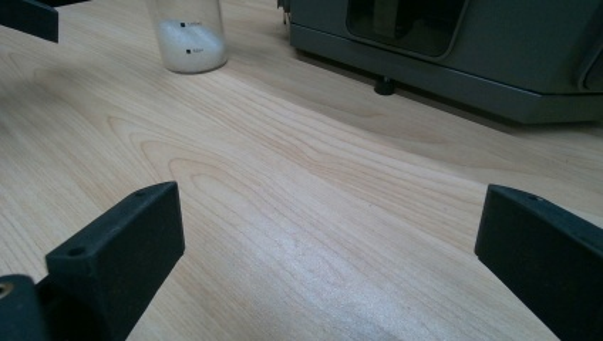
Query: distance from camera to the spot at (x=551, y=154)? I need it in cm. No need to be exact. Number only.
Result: 28
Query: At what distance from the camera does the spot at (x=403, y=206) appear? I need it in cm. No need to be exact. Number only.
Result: 23
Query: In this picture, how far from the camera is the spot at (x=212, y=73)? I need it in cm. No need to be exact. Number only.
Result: 40
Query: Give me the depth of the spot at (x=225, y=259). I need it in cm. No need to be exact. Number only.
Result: 20
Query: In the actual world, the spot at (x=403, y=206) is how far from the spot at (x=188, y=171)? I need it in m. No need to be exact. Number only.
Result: 0.18
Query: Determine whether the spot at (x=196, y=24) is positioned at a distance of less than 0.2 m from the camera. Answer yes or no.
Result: No.
